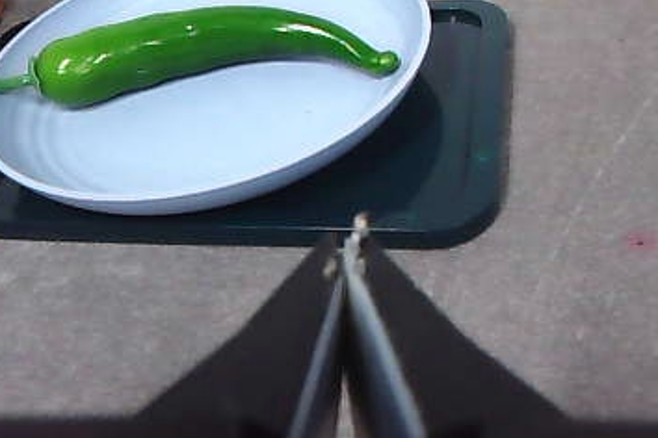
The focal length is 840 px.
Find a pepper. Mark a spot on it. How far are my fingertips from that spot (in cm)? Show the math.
Where the fingertips would meet: at (344, 257), depth: about 13.4 cm
Pepper: at (105, 62), depth: about 36.5 cm
Ahead = object depth - fingertip depth = 36.5 - 13.4 = 23.1 cm
Right of the fingertips: about -10.5 cm
Down from the fingertips: about -4.1 cm
Total distance = sqrt(ahead^2 + right^2 + down^2) = sqrt(23.1^2 + (-10.5)^2 + (-4.1)^2) = 25.7 cm
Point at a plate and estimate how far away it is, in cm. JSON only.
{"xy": [225, 136], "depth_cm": 34.9}
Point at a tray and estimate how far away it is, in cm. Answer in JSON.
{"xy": [428, 173], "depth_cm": 31.7}
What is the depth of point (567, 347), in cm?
24.9
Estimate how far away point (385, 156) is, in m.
0.329
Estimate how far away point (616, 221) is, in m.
0.286
